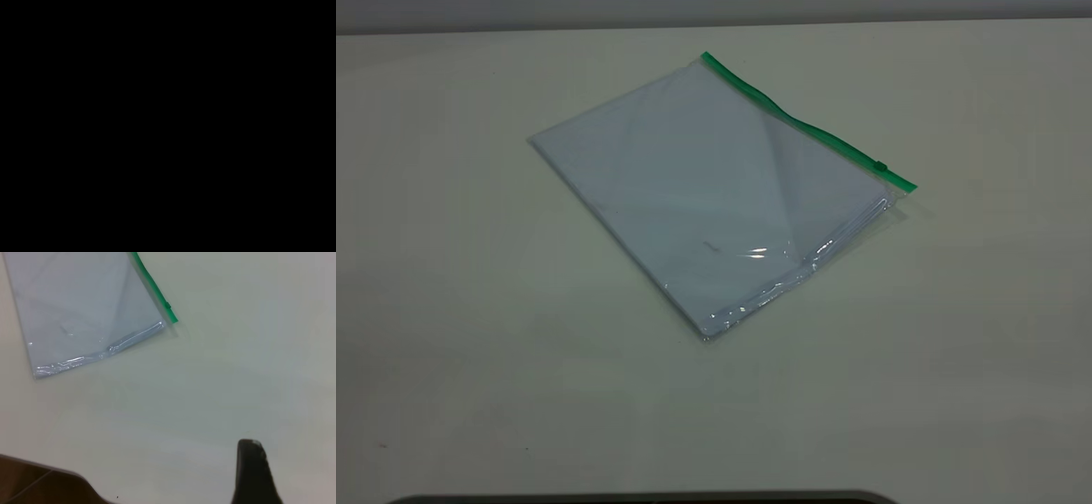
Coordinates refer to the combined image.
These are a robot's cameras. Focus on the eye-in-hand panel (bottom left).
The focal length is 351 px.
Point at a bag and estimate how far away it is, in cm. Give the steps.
Position in the image: (81, 301)
Edges: (18, 315), (141, 281)
Apparent size = √((141 − 18)² + (315 − 281)²) = 128 px
Actual size ≈ 21.6 cm
Distance = focal length × actual size / apparent size = 351 × 21.6 / 128 = 59.2 cm
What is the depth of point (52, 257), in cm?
66.3
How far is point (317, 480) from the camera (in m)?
0.47
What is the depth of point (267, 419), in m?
0.51
